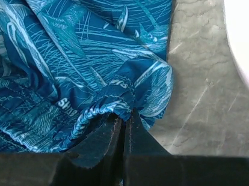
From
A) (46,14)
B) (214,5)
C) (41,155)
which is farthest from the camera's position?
(214,5)

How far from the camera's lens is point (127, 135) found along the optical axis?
9.8 cm

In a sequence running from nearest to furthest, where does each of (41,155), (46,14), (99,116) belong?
(41,155) → (99,116) → (46,14)

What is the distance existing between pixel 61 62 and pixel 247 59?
0.402 feet

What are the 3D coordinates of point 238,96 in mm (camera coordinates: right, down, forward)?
(90, 3, 184)

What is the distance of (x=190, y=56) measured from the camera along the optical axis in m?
0.186

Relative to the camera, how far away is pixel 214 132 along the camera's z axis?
191 mm

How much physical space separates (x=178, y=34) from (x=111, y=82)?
77 mm

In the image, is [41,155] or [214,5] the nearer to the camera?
[41,155]

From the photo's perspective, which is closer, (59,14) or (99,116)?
(99,116)

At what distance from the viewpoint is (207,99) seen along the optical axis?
0.189m

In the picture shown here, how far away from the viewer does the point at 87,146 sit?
8.6 cm

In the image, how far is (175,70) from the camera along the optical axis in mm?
190

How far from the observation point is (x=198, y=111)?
191 millimetres

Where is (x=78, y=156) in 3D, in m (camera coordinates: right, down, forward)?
(-0.014, 0.020, 0.075)

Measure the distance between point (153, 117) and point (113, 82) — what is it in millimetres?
38

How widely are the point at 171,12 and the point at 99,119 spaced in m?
0.108

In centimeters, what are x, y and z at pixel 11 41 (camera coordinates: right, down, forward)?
(-8.4, -3.9, 17.7)

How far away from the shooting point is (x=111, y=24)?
175mm

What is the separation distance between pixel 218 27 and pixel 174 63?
4.3 centimetres

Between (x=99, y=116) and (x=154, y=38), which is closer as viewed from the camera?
(x=99, y=116)

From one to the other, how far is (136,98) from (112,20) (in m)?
0.063

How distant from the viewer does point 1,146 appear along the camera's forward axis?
6.57 inches
